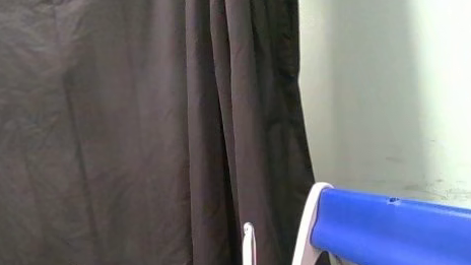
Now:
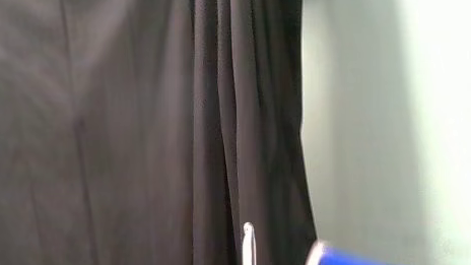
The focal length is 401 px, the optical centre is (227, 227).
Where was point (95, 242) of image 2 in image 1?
[91, 201]
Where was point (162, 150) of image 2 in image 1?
[156, 104]
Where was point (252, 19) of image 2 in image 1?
out of view
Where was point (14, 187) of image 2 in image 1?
[5, 147]
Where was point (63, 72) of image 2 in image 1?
[48, 23]
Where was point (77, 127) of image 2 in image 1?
[66, 82]
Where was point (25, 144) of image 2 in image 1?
[14, 102]
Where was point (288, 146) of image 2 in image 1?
[286, 94]
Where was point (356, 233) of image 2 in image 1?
[356, 184]
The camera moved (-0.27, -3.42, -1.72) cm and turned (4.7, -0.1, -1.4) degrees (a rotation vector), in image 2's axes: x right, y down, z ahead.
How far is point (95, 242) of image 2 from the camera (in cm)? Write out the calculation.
Same point in image 1: (91, 201)
Lens distortion: small
Corrected for the turn = (91, 201) rotated by (-4.7, 0.1, 1.4) degrees = (92, 231)
Disparity in y = 231 - 242 = -11 px
Pixels from centre = 231 - 227 = 4 px
Depth = (focal length * move down - pixels from centre * move ahead) / disparity = (401 * (-3.42) - 4 * (-1.72)) / (-11) = (-1371.42 - (-6.88)) / (-11) = -1364.54 / (-11) = 124.0 cm
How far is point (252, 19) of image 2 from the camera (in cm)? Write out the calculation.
Same point in image 1: out of view, so can't triangulate
Estimated depth ≈ 92.7 cm
